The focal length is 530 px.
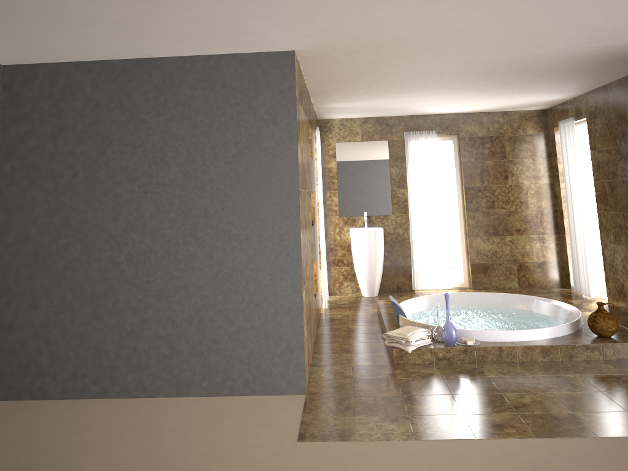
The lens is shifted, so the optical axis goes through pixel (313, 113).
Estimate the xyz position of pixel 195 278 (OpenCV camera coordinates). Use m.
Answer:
(-0.87, 1.21, 3.89)

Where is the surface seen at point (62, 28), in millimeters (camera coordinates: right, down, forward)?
(-1611, -546, 3399)

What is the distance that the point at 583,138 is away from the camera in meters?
7.31

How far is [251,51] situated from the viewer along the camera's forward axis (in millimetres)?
4088

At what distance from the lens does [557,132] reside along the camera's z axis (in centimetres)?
747

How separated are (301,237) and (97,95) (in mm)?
1925

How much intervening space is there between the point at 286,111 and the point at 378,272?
12.9 feet

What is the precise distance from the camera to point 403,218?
7599mm

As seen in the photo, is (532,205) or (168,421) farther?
(532,205)

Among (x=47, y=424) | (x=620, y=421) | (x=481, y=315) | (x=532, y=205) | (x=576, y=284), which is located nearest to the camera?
(x=620, y=421)

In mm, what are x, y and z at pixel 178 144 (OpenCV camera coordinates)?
(-1037, 235, 4047)

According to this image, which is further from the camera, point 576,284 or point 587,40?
point 576,284

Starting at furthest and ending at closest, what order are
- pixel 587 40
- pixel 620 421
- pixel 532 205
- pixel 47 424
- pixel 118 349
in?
1. pixel 532 205
2. pixel 587 40
3. pixel 118 349
4. pixel 47 424
5. pixel 620 421

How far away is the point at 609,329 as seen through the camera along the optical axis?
4349 mm

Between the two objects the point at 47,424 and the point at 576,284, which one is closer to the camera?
the point at 47,424

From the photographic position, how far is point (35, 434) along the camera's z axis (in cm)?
325

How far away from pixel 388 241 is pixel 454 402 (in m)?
4.07

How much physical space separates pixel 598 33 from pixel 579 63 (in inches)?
40.0

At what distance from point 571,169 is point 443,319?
2847mm

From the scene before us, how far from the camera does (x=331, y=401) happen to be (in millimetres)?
3589

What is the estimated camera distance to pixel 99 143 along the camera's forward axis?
4.08m

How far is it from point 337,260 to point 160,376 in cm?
403

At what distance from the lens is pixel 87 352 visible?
385 cm
